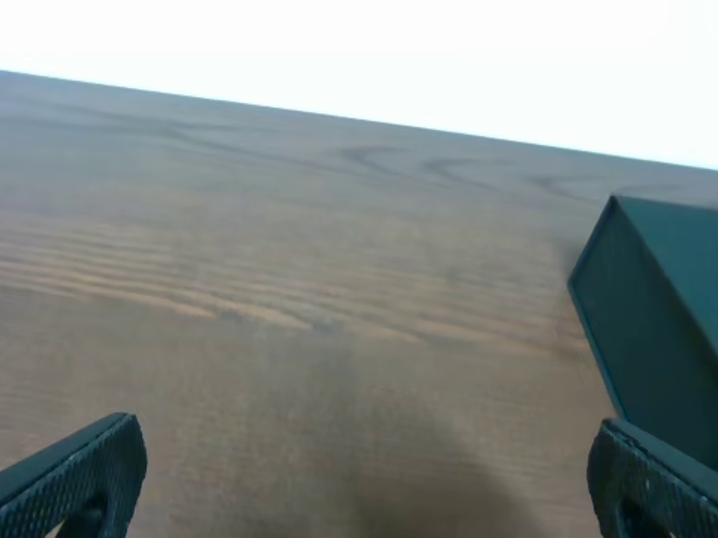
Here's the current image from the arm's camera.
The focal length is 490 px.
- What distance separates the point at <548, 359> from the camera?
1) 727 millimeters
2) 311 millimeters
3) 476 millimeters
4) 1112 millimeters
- 2
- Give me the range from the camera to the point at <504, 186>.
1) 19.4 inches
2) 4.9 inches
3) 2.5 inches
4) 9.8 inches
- 1
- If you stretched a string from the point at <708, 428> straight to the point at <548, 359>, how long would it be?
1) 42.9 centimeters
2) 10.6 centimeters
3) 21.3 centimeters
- 2
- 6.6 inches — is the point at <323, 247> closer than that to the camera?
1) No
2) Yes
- 1
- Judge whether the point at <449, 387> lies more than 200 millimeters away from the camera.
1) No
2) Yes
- 2
